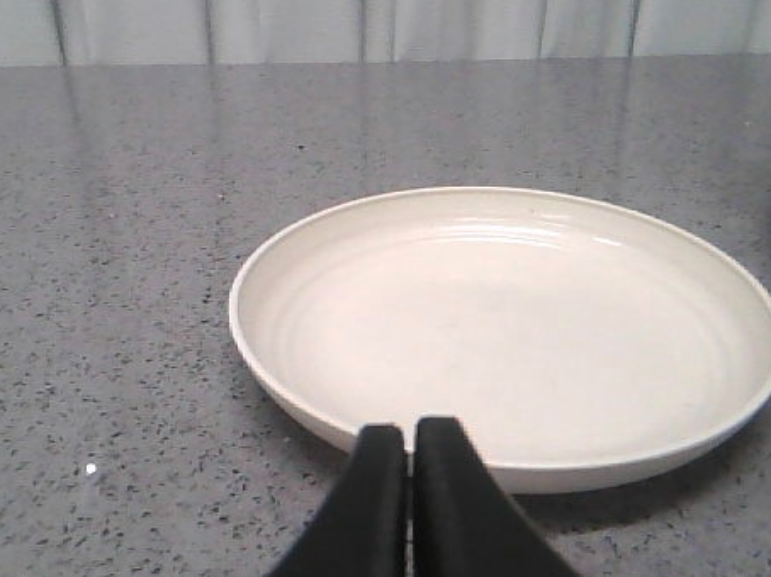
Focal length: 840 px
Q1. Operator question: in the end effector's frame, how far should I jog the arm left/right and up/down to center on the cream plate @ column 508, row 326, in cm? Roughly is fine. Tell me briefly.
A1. Shift 4 centimetres to the right and 7 centimetres down.

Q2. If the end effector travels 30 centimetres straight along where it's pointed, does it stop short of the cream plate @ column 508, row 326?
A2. No

